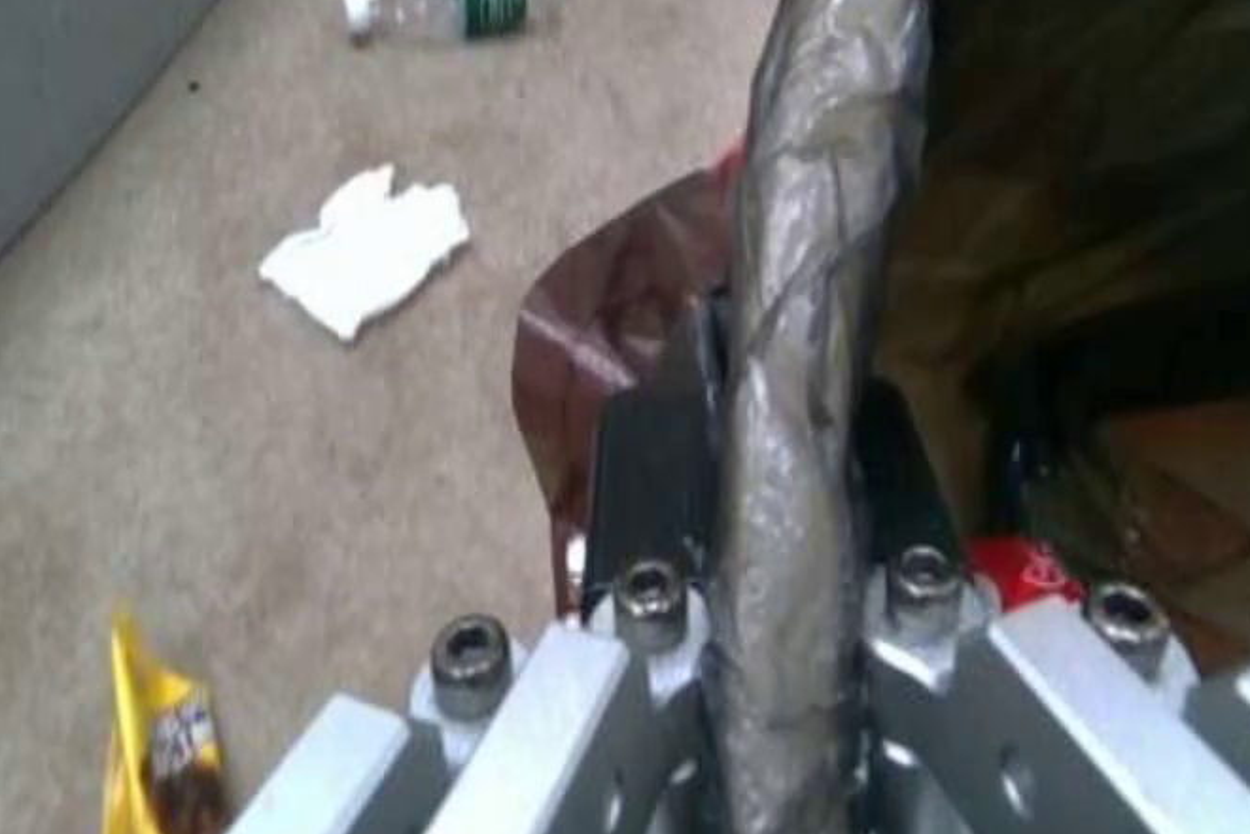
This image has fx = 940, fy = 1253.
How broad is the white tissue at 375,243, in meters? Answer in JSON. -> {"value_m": 0.113}
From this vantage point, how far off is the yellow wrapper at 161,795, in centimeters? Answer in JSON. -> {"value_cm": 37.7}
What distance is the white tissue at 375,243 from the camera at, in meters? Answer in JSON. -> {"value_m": 0.611}
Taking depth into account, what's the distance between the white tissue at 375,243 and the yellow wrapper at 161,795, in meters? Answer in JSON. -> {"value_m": 0.300}
